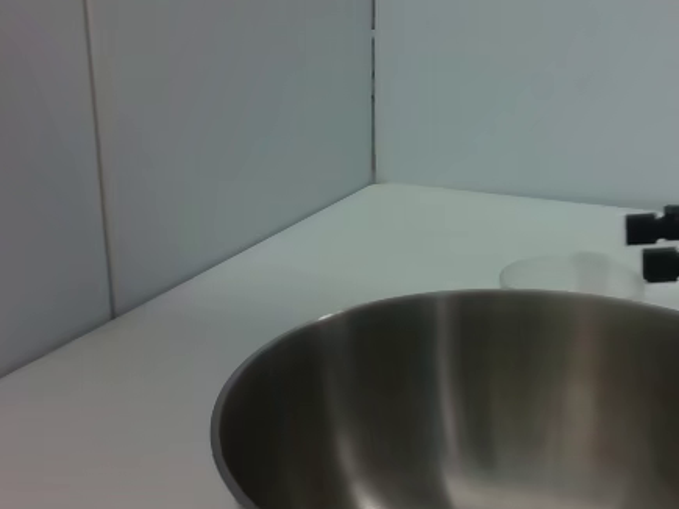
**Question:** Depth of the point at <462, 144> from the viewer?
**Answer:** 909 mm

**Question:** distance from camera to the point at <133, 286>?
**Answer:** 647 mm

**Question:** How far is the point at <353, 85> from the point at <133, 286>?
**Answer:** 334 mm

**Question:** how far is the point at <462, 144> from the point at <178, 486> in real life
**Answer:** 549 mm

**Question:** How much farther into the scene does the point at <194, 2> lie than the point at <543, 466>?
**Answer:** 236 mm

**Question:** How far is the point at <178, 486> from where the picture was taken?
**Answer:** 440 mm

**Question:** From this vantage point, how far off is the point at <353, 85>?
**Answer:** 884 mm

